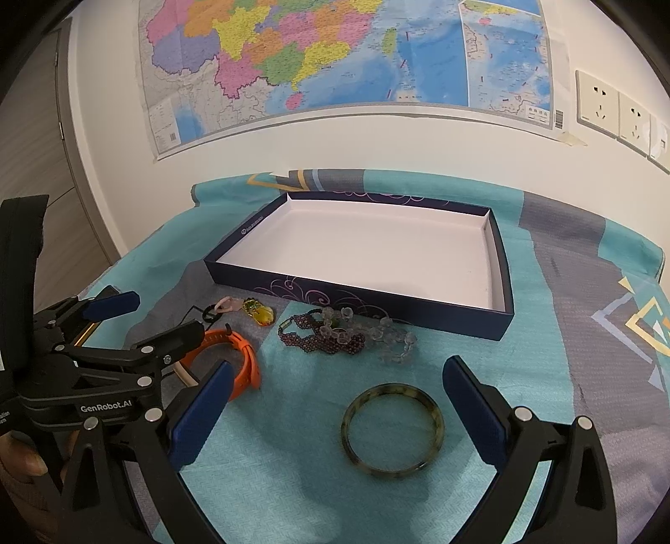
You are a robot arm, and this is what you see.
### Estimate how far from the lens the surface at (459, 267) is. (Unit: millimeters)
Its depth is about 242 millimeters.

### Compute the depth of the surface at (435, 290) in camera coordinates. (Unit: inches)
Roughly 8.7 inches.

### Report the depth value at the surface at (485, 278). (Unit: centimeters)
Estimated at 22.5 centimeters.

